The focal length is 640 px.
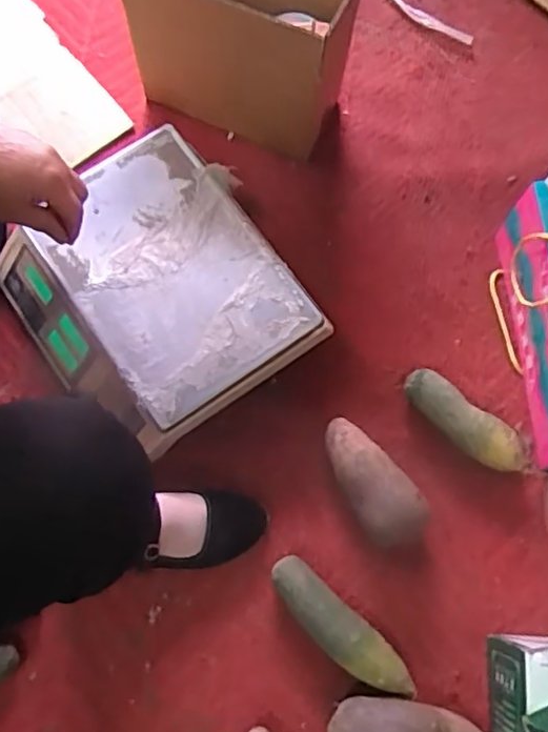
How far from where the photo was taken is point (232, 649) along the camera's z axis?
0.772 meters

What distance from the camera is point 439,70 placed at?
1.035 metres

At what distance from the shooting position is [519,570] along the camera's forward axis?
2.556 ft

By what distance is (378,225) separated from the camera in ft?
3.119

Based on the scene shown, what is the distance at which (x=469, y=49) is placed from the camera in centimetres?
104.1

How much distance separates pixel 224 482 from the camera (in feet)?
2.714

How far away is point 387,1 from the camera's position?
3.494ft

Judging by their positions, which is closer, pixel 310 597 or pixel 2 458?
pixel 2 458

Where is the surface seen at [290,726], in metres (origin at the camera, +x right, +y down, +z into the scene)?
(0.020, 0.418, 0.739)

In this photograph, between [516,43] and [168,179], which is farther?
[516,43]

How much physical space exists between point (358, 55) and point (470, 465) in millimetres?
680

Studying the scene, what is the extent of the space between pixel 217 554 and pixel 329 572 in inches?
5.67

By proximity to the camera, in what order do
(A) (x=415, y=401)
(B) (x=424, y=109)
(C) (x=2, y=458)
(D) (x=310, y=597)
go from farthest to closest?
(B) (x=424, y=109) → (A) (x=415, y=401) → (D) (x=310, y=597) → (C) (x=2, y=458)

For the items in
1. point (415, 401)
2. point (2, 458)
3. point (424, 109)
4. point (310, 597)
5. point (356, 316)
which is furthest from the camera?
point (424, 109)

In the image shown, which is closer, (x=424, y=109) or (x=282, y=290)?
(x=282, y=290)

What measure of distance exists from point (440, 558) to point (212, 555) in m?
0.275

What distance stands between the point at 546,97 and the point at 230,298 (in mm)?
611

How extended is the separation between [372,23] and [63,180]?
0.747 m

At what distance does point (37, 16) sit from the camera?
103.2 cm

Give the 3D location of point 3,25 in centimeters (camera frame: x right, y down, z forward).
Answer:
(-42.0, -52.9, 101.5)

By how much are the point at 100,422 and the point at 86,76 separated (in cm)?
75.2

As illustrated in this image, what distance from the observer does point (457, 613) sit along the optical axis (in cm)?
77.8

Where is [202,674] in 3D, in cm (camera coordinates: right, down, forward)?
(-8.5, 36.6, 75.9)
